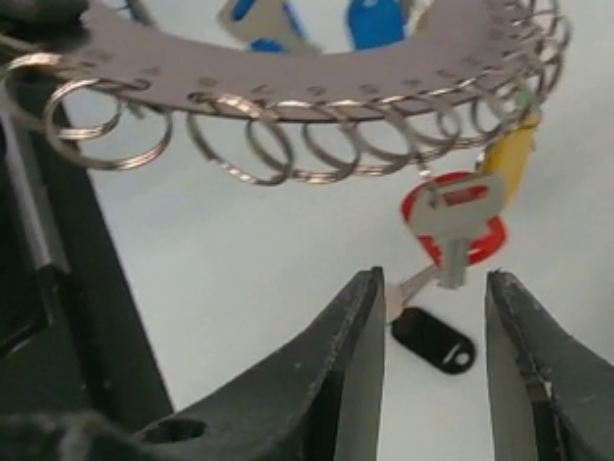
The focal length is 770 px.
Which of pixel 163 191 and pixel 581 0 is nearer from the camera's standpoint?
pixel 581 0

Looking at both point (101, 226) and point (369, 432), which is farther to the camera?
point (101, 226)

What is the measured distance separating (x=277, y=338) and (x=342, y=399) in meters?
0.338

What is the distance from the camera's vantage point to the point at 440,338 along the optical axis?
1.249 ft

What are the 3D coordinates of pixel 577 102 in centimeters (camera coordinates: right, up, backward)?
(15.4, 7.3, -41.8)

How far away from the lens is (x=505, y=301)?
0.394 ft

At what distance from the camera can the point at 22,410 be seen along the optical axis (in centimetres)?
45.4

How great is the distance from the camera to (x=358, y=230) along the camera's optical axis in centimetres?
43.4

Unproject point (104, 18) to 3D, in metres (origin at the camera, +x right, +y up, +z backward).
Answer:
(-0.043, 0.046, -0.172)

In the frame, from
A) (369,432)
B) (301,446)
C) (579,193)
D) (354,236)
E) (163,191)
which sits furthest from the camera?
(163,191)

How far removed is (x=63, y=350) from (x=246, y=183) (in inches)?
5.45

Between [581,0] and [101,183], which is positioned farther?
[101,183]

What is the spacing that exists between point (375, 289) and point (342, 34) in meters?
0.403

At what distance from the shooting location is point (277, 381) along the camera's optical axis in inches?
3.67

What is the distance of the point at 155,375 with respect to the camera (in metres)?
0.442

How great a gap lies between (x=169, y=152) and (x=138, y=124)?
0.041 metres

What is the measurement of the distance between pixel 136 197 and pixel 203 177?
0.046 m

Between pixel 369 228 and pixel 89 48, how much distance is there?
0.283 m

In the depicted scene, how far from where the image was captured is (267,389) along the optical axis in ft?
0.299

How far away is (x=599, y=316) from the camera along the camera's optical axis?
0.358m

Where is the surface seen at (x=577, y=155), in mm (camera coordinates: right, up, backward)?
(148, 41, -403)

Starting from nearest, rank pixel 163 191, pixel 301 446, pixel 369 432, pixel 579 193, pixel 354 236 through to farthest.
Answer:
1. pixel 301 446
2. pixel 369 432
3. pixel 579 193
4. pixel 354 236
5. pixel 163 191

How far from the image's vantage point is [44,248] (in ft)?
1.672
